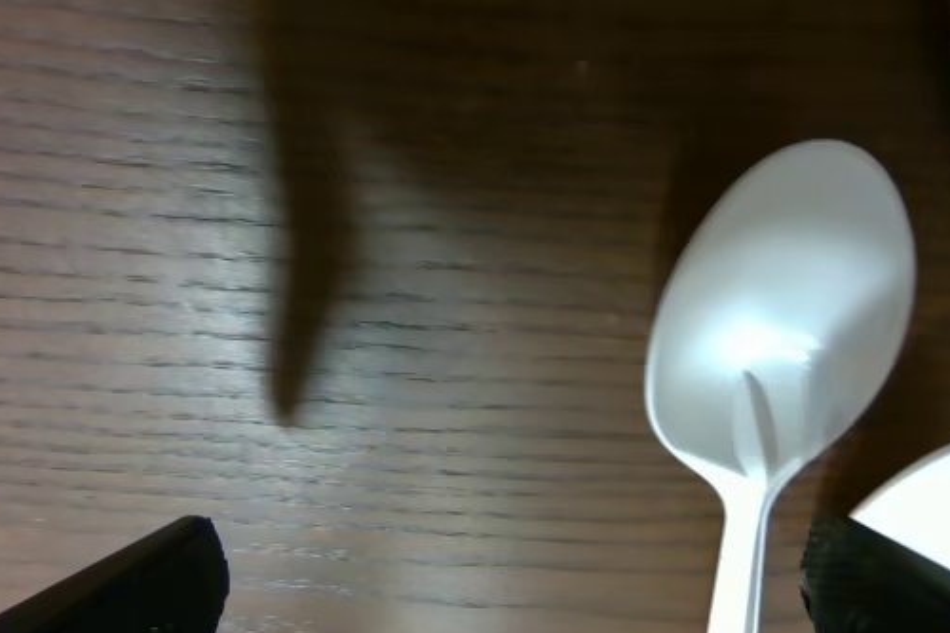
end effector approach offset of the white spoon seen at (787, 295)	12 millimeters
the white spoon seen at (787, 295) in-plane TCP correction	42 millimeters to the right / 40 millimeters up
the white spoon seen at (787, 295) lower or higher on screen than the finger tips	higher
